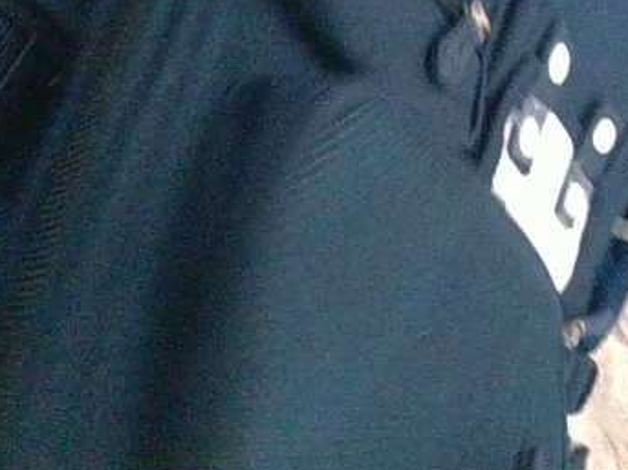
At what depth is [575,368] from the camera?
352 millimetres

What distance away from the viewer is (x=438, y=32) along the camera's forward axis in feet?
0.781

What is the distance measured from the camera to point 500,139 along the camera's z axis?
0.884 feet

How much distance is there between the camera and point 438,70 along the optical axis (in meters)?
0.236

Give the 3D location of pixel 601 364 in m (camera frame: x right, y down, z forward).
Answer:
(0.209, 0.095, 0.500)

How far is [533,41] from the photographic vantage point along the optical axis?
0.902 ft

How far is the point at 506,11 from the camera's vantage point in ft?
0.865

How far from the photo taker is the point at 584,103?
1.013 feet

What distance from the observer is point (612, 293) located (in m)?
0.361

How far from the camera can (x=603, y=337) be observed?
364 millimetres

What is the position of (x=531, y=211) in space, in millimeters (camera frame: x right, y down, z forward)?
(92, -10, 294)
